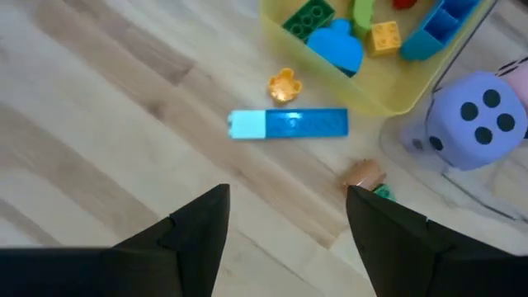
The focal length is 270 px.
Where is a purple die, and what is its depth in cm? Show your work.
Location: (478, 120)
Edges: (448, 85), (500, 158)
Size in pixels = √((500 - 448)² + (158 - 85)²) = 90 px
True size ≈ 7.8 cm
Depth = focal length · true size / size in pixels = 270 · 7.8 / 90 = 23.4 cm
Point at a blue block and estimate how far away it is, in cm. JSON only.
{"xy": [288, 124], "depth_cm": 31.0}
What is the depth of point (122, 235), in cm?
30.6
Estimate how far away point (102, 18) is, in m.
0.321
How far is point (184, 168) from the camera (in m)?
0.313
